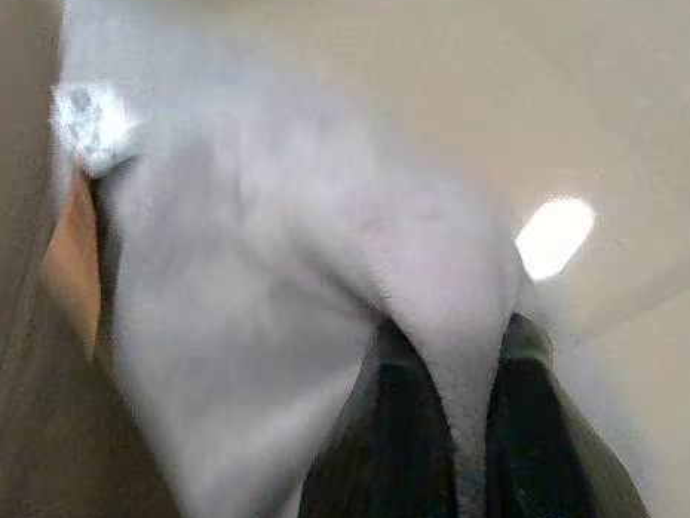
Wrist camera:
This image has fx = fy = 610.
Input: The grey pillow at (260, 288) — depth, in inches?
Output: The depth is 4.7in.
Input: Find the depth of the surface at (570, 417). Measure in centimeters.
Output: I'd estimate 6.4cm.
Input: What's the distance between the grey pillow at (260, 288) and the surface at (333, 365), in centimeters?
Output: ~2.7cm
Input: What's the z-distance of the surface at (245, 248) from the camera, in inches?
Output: Looks like 5.1in.
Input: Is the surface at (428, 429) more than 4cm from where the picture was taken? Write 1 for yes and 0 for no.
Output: 1
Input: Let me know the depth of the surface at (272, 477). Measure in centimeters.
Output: It's about 9.8cm away.
